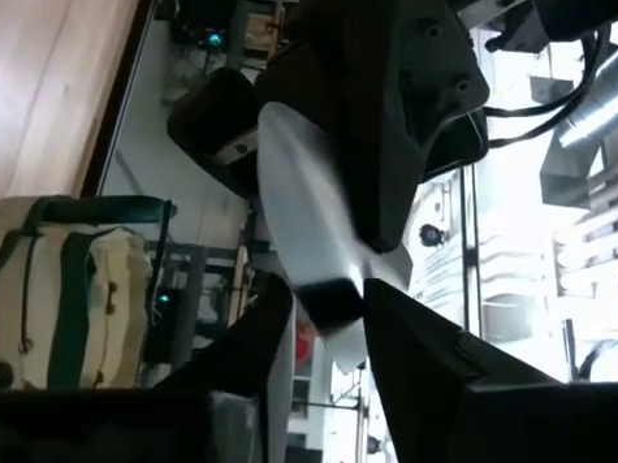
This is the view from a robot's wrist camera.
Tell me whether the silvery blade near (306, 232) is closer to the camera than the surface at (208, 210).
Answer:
Yes
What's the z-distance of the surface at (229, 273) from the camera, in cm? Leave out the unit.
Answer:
345.3
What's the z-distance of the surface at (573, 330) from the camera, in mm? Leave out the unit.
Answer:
2506
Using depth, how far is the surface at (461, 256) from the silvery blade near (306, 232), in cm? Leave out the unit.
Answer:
328.4
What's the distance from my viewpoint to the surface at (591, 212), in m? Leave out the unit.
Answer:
2.767
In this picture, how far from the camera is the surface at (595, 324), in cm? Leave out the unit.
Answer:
258.2
